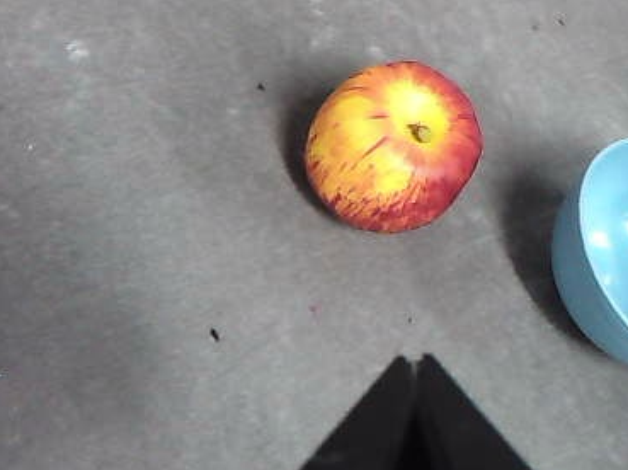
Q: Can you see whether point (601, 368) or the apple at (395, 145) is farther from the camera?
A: point (601, 368)
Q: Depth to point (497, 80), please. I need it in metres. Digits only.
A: 0.435
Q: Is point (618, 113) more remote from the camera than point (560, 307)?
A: Yes.
